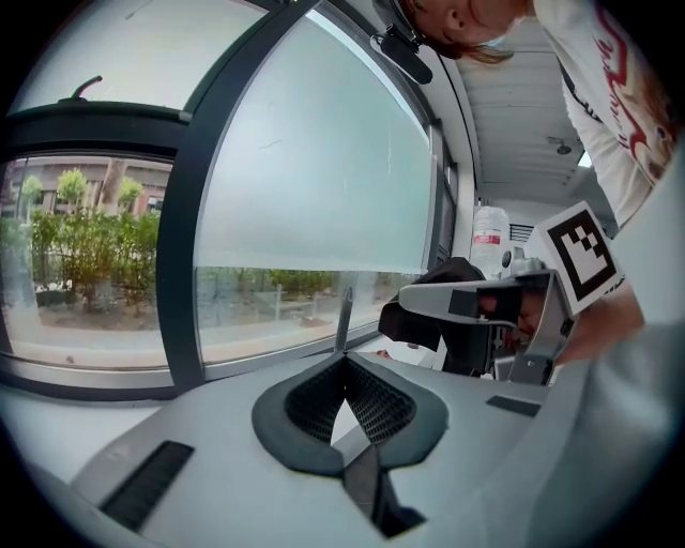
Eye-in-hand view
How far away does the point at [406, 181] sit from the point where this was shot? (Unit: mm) 1022 mm.
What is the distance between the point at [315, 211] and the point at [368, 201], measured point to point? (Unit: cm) 33.5 cm.
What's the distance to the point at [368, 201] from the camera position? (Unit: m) 0.780 m.
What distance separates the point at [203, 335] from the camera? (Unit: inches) 14.7 in.
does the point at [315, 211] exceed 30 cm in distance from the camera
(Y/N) Y.
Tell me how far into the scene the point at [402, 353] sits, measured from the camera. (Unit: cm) 76.0 cm.
